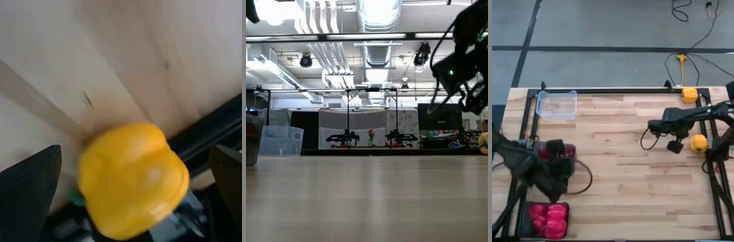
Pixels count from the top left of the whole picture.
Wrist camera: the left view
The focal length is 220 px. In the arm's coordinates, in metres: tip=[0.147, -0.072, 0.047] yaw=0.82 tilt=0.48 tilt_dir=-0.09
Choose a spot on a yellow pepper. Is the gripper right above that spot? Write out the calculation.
Yellow pepper: at (132, 178)
Spot straight below the gripper: (108, 87)
Error right in the picture: about 0.001 m
Error up in the picture: about -0.041 m
Picture right, in the arm's axes = (cos(yaw), sin(yaw)) = (cos(0.82), sin(0.82)) = (0.682, 0.731)
Picture up, in the arm's axes = (-sin(yaw), cos(yaw)) = (-0.731, 0.682)
Move = error right * picture right + error up * picture up = 0.001 * (0.682, 0.731) + (-0.041) * (-0.731, 0.682) = (0.031, -0.027) m
Goal = tip + move = (0.147, -0.072) + (0.031, -0.027) = (0.178, -0.099) m
Distance to move = sqrt(0.031^2 + (-0.027)^2) = 0.041 m
Lined up (within 0.02 m)? 0.041 >= 0.02, so no
